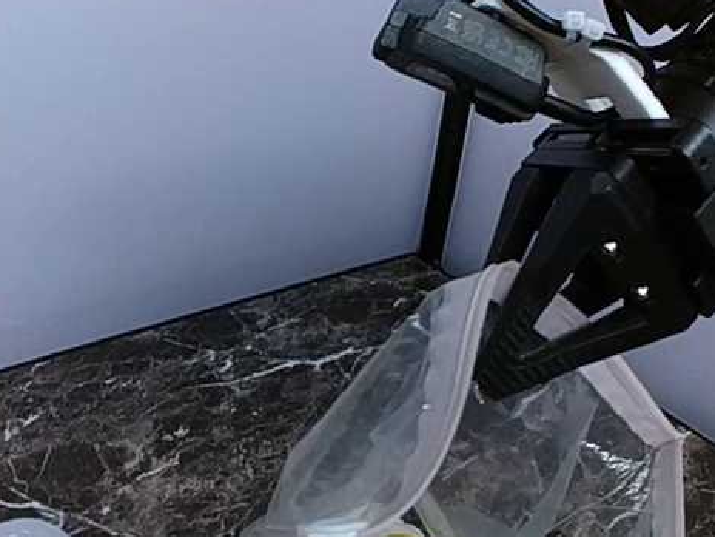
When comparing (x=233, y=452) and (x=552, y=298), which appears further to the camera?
(x=233, y=452)

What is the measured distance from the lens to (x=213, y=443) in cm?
45.1

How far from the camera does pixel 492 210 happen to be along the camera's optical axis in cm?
78.2

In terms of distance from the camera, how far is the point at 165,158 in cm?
55.1

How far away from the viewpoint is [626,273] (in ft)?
0.50

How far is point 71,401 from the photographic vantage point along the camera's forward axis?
467 mm

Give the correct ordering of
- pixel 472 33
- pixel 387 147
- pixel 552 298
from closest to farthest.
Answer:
pixel 472 33 → pixel 552 298 → pixel 387 147

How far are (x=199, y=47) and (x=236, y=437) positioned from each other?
400 mm

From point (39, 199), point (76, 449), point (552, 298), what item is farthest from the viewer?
point (39, 199)

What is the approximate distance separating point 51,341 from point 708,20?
0.65m

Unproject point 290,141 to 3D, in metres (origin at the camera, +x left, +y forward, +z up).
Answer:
(0.084, 0.641, 0.157)

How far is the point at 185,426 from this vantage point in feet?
1.53

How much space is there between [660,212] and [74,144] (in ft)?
1.71

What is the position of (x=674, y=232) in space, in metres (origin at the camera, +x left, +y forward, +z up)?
(-0.099, 0.146, 0.012)

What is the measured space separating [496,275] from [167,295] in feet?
1.74

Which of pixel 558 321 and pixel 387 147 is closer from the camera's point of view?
pixel 558 321

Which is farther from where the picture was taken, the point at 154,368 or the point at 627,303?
the point at 154,368

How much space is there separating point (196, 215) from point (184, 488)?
322 mm

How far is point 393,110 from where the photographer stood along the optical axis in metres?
0.72

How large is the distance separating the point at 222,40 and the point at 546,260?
1.629ft

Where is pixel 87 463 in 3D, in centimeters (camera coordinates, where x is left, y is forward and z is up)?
(24.2, 40.5, -16.9)

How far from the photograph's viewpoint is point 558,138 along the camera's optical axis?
7.53 inches

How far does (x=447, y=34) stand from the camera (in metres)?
0.14
